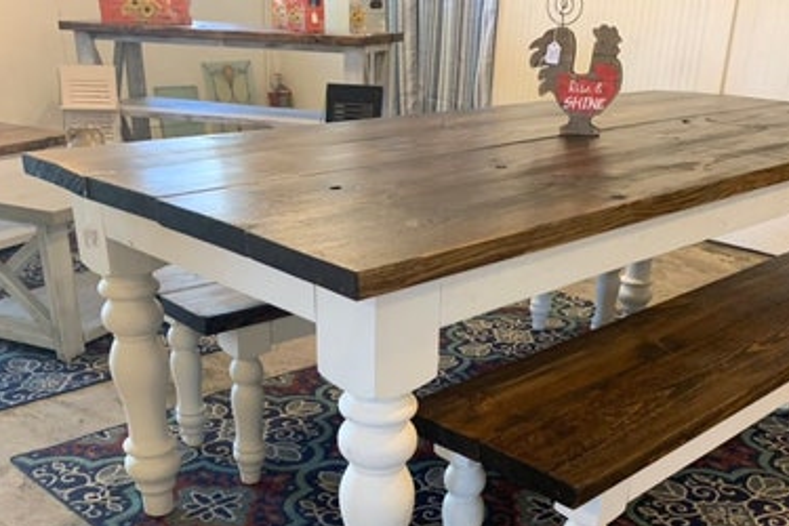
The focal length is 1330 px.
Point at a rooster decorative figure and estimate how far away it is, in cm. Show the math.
Pixel: (577, 85)
Endpoints: (564, 26), (594, 135)
Span in the image = √((594 − 564)² + (135 − 26)²) = 113 px
Real span ≈ 24.5 cm
Distance = focal length × real span / span in the image = 1330 × 24.5 / 113 = 288.4 cm
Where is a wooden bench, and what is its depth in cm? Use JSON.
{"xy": [663, 405], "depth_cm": 243.0}
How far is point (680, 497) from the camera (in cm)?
300.0
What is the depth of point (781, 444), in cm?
326.7
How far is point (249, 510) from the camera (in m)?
2.88
